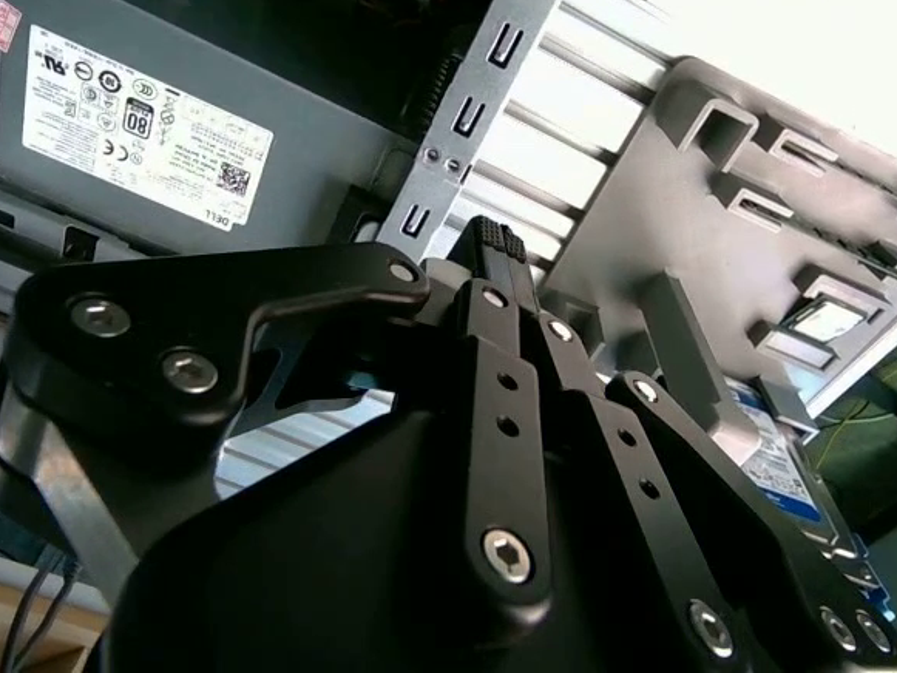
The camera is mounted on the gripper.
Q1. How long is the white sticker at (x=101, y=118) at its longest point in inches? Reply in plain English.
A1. The span of the white sticker at (x=101, y=118) along its longest direction is 3.0 in.

